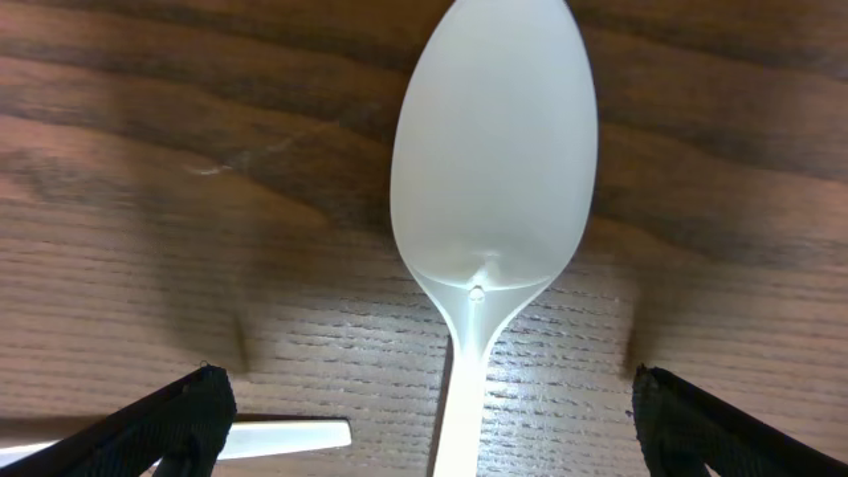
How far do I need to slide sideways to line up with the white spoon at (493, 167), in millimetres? 13 millimetres to the right, roughly.
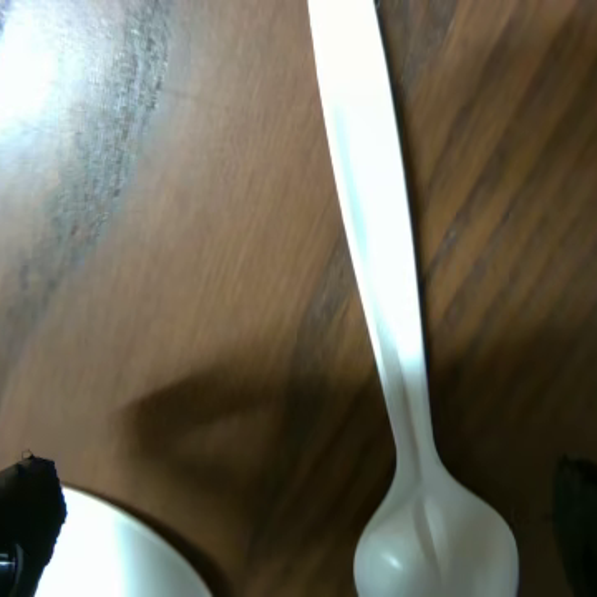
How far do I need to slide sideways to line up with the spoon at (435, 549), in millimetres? 32 millimetres to the right, roughly.
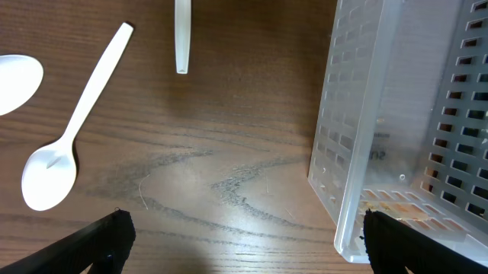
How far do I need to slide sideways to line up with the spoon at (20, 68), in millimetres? 163 millimetres to the left, roughly.
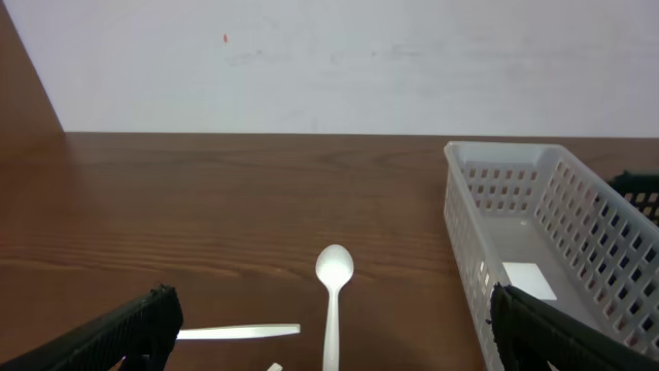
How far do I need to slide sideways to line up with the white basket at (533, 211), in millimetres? 234 millimetres to the right, roughly.
